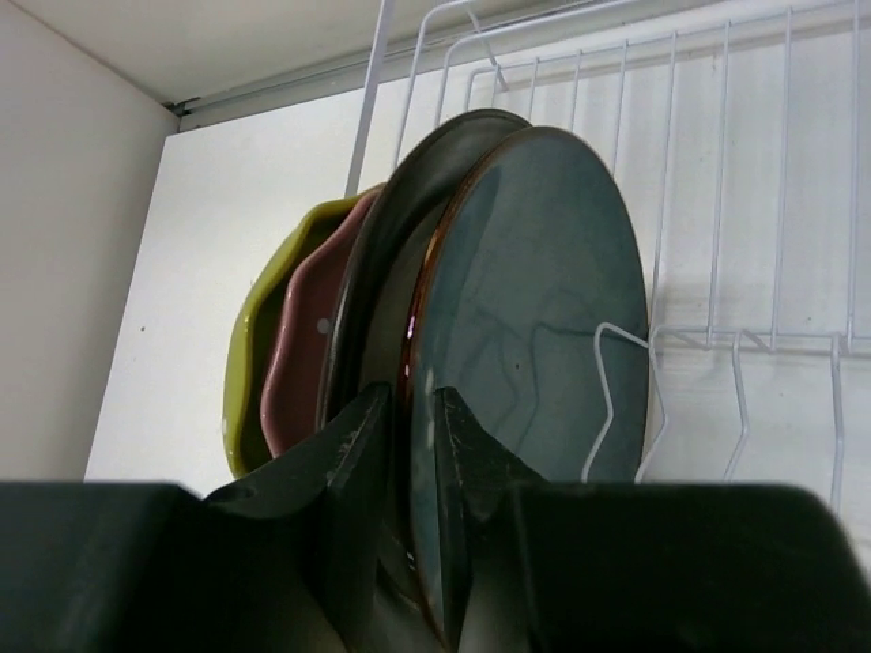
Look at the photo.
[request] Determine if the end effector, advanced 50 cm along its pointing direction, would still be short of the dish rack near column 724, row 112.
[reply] No
